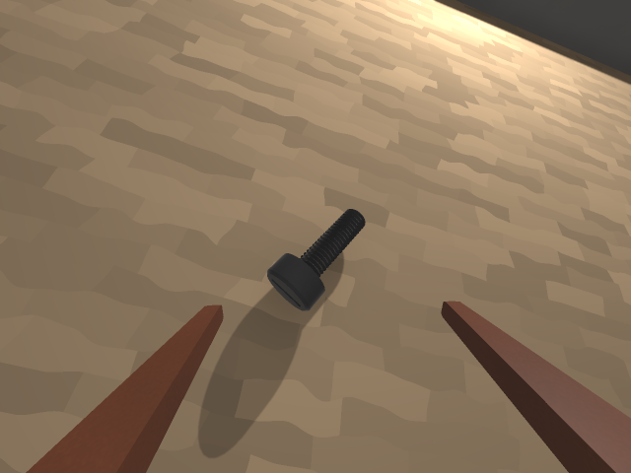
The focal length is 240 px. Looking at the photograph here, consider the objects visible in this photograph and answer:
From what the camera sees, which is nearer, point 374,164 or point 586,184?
point 374,164

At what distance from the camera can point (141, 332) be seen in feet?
0.47

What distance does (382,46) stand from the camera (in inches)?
13.85

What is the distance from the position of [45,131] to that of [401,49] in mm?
437

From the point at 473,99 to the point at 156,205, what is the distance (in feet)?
1.41

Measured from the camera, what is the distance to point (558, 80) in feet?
1.45

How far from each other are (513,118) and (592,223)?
17.5 centimetres

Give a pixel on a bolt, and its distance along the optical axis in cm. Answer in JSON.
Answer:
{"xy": [316, 259], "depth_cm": 16.0}

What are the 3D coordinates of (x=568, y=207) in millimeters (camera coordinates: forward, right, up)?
(288, 309, 36)

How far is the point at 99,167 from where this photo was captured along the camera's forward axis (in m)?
0.18

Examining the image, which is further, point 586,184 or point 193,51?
point 586,184

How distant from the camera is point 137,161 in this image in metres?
0.19

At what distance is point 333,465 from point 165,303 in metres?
0.14

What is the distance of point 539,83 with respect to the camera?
419 millimetres

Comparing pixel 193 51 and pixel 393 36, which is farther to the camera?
pixel 393 36

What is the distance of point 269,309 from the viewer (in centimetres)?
16.6

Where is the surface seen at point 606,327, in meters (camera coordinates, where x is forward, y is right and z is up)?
(0.224, 0.277, -0.087)

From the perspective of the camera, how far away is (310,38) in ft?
1.05
